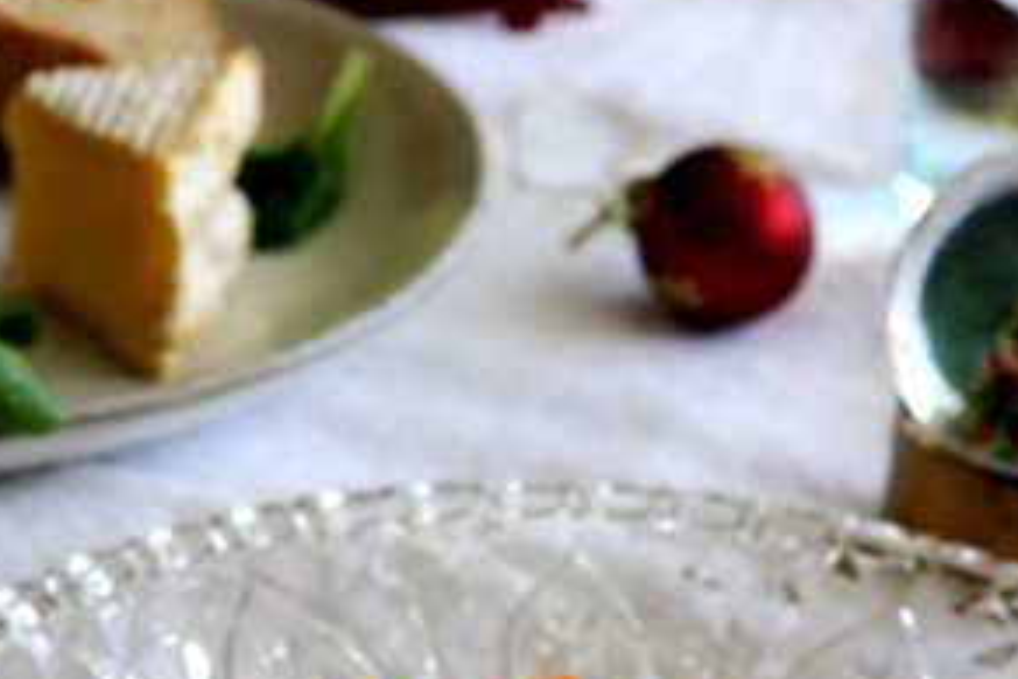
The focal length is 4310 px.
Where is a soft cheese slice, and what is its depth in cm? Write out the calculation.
Position in the image: (134, 197)
Edge pixels: (120, 358), (145, 68)
Apparent size = √((145 - 120)² + (358 - 68)²) = 291 px
Actual size ≈ 4.8 cm
Depth = focal length · actual size / apparent size = 4310 · 4.8 / 291 = 71.1 cm
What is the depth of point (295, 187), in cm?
75.0
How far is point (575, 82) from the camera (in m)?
0.85
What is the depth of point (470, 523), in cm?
63.2
